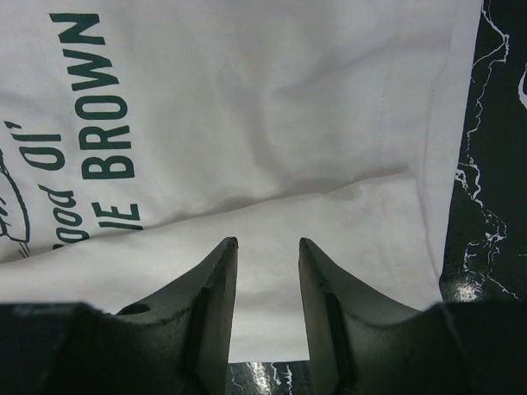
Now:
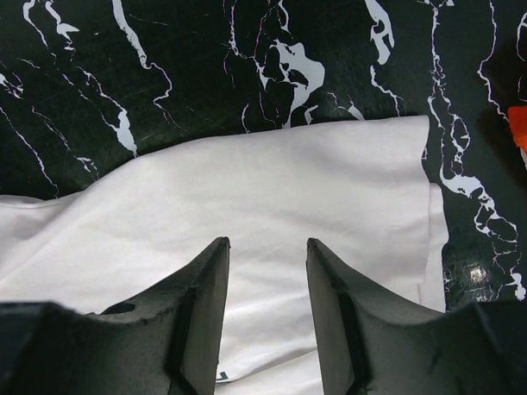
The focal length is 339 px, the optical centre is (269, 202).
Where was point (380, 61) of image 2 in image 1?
out of view
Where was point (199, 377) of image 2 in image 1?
on the gripper
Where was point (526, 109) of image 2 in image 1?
out of view
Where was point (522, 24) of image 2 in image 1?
out of view
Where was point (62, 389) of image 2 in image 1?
on the gripper
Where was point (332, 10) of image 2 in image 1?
out of view
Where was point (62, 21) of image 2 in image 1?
out of view
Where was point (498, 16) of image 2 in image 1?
out of view
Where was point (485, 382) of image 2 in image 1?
on the gripper
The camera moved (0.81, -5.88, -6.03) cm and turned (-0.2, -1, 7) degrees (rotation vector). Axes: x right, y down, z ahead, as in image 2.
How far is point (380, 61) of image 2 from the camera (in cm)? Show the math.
Match in image 1: out of view, so can't triangulate
Depth by eye ≈ 21.1 cm
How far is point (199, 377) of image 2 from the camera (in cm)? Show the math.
Match in image 1: it moves with the camera, so can't triangulate
Depth by eye ≈ 9.1 cm
